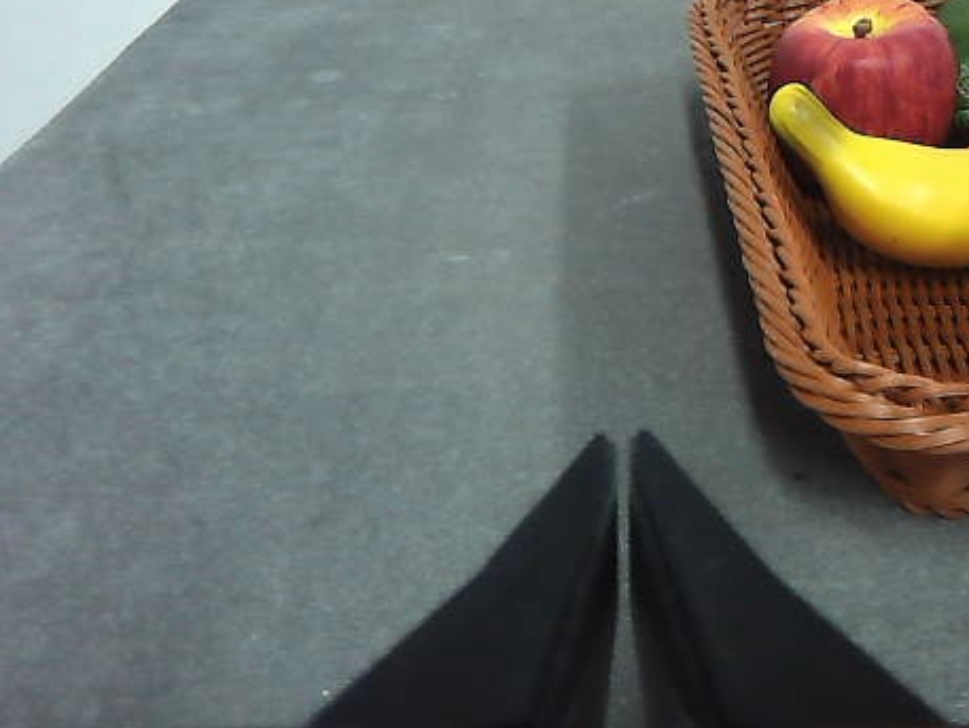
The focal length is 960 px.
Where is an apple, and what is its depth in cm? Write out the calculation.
Pixel: (874, 54)
Opposite edges: (777, 47), (955, 76)
Size in pixels = sqrt((955 - 777)**2 + (76 - 47)**2) = 180 px
True size ~ 6.4 cm
Depth = focal length * true size / size in pixels = 960 * 6.4 / 180 = 34.1 cm
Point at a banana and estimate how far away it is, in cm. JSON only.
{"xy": [927, 206], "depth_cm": 30.0}
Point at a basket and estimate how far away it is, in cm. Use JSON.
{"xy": [927, 400], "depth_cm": 20.9}
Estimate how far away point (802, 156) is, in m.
0.313
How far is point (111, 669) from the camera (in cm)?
22.8
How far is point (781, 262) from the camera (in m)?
0.258
